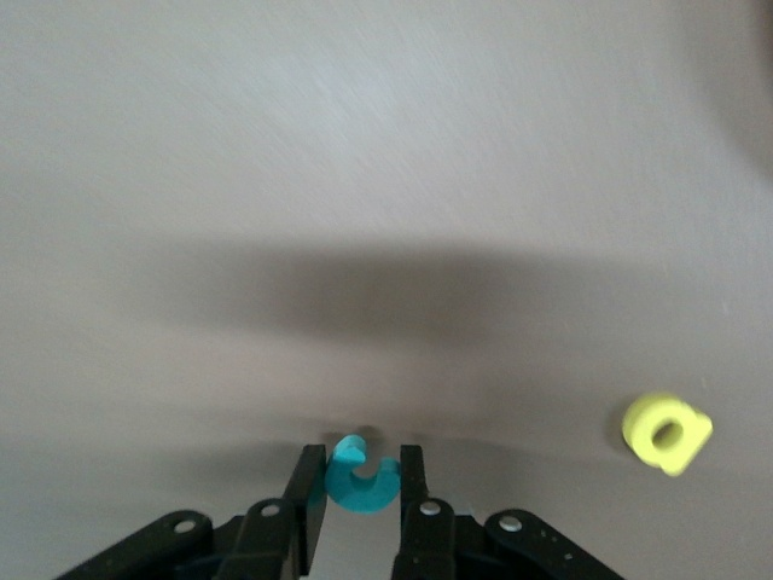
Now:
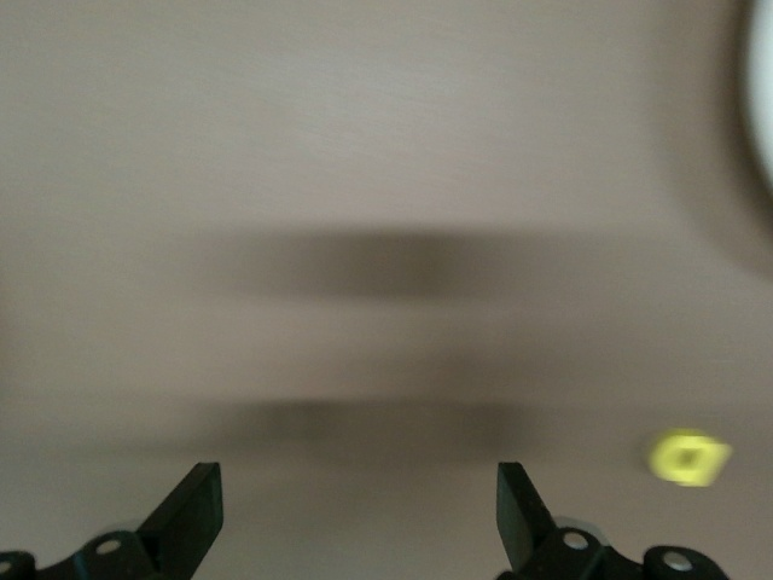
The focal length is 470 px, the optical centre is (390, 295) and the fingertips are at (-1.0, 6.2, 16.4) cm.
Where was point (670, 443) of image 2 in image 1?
[649, 411]
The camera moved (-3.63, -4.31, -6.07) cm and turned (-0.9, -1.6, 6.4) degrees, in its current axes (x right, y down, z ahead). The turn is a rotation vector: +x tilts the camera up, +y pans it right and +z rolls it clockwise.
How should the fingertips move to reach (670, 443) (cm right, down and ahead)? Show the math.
Same point in image 1: (649, 411)
Lens distortion: small
Without the rotation = (649, 411) rotated by (0.9, 1.6, -6.4) degrees = (677, 374)
Parallax in y = 374 − 443 = -69 px
Pixels from centre = 374 − 295 = 79 px
Depth = (focal length × move down − pixels from centre × move ahead) / parallax = (470 × (-4.31) − 79 × (-6.07)) / (-69) = (-2025.7 − (-479.53)) / (-69) = -1546.17 / (-69) = 22.4 cm
Right of the camera ≈ 13.5 cm
Down from the camera ≈ 7.2 cm
Offset = (right, down, depth) − fingertips = (13.5, 7.2, 22.4) − (-1.0, 6.2, 16.4) = (14.5, 1.0, 6.0) cm
Would the fingertips close on that exact spot? no
